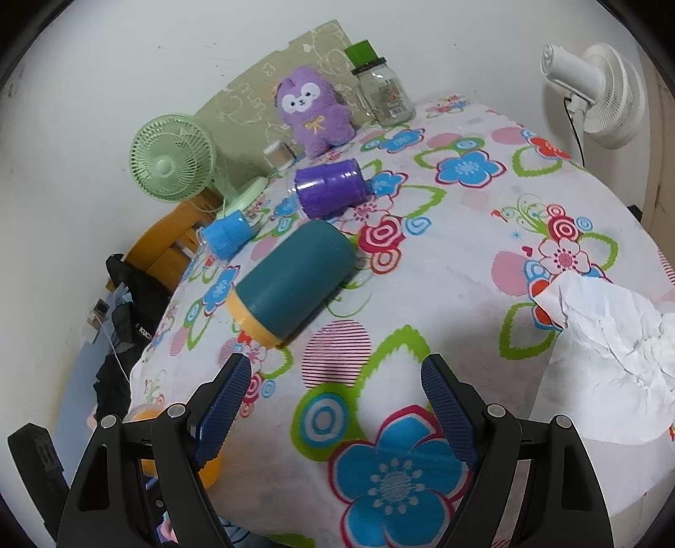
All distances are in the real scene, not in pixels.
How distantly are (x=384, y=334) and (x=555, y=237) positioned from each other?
0.149m

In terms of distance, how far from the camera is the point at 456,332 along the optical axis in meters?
0.146

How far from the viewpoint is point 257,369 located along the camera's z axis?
0.219 metres

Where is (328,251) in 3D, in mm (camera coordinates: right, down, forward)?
(-6, -29, 200)

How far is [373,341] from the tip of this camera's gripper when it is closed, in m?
0.052

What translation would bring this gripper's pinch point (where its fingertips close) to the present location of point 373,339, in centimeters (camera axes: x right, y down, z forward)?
(2.5, -0.1, 4.7)

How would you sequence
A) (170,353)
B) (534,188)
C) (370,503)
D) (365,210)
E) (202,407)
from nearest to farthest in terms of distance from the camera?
(202,407), (370,503), (534,188), (365,210), (170,353)

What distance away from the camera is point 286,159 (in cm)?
59.2

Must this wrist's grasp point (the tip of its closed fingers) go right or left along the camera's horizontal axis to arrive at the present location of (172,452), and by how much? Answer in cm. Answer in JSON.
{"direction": "left", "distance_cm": 4.6}

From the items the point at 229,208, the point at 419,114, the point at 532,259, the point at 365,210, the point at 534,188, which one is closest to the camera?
the point at 532,259

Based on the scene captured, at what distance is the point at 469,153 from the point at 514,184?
8.9cm

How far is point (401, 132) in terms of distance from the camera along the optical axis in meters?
0.388

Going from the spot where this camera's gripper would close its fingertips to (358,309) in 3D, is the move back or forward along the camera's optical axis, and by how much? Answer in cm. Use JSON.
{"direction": "forward", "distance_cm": 7.2}

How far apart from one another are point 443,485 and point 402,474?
0.080 ft

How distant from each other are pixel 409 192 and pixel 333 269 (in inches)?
5.27

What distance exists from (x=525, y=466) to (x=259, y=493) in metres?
0.170

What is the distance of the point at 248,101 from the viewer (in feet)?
1.641

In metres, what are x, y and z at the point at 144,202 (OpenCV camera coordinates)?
(-0.685, -0.307, 0.703)

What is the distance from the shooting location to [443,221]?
209mm

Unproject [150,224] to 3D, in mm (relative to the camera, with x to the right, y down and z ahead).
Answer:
(-700, -243, 775)

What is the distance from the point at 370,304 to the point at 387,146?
12.17 inches

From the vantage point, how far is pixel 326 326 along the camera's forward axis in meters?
0.207

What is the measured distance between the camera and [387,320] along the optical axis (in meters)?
0.180

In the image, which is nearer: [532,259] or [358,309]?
[532,259]

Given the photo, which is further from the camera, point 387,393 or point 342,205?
point 342,205

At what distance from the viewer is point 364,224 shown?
0.265m

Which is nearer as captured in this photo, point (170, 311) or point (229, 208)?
point (170, 311)
